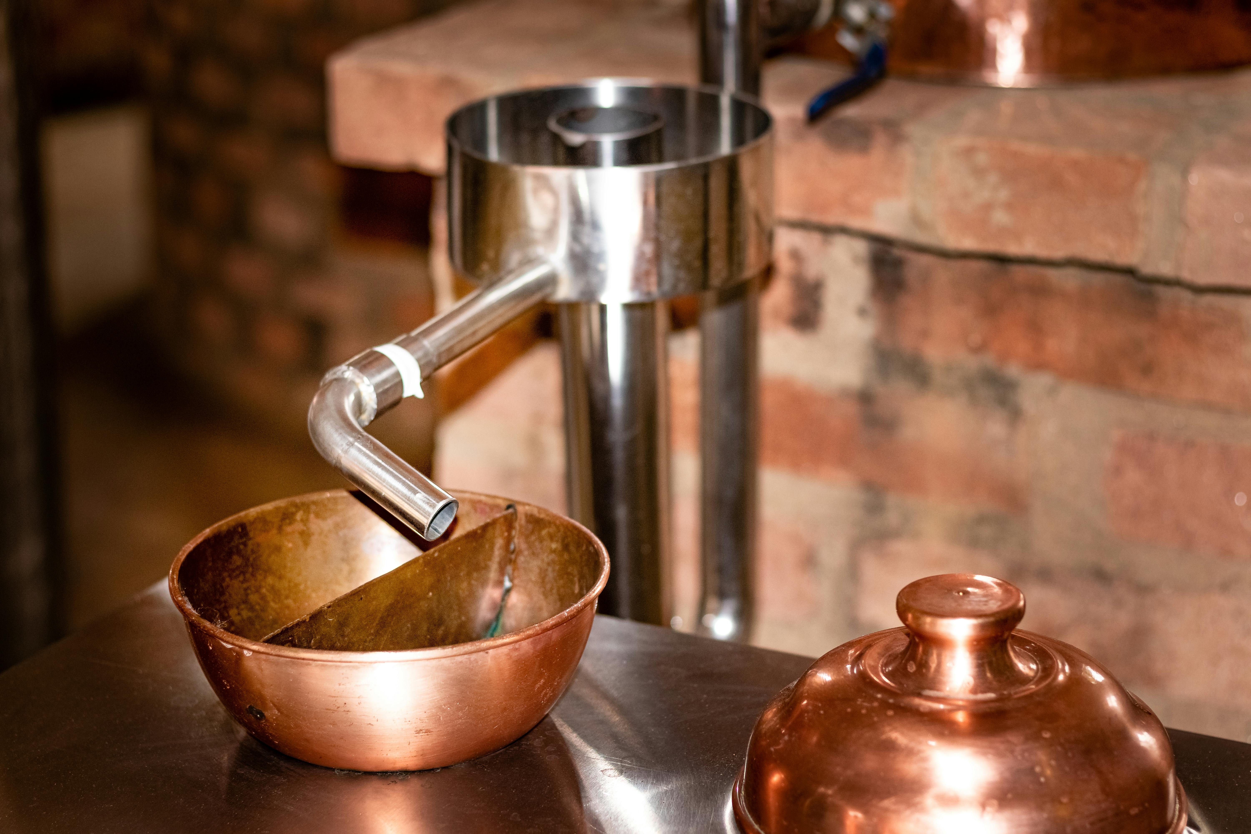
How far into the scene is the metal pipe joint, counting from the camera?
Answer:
1.10 m
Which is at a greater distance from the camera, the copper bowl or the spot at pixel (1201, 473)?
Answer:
the spot at pixel (1201, 473)
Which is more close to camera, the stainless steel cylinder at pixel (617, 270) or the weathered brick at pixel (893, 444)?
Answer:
the stainless steel cylinder
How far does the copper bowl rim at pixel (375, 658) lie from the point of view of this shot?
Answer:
0.99 m
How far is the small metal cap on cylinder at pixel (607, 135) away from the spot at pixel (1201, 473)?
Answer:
0.48 m
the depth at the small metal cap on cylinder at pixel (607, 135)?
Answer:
1.24 m
